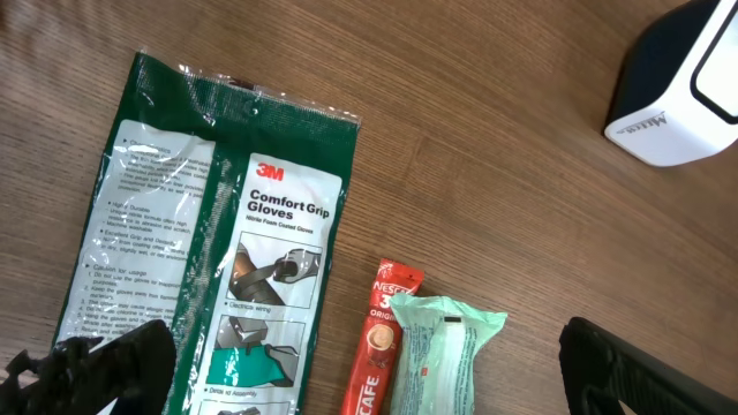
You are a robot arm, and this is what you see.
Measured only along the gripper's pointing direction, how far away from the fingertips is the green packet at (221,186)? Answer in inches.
4.9
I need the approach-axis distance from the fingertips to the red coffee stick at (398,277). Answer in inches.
5.3
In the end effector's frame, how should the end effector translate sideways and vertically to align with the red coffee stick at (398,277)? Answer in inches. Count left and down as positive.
-0.8, 3.1
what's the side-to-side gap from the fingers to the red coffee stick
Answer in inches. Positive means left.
-0.8
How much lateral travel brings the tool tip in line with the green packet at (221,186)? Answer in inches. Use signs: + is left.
3.3
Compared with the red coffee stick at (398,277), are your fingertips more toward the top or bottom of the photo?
bottom
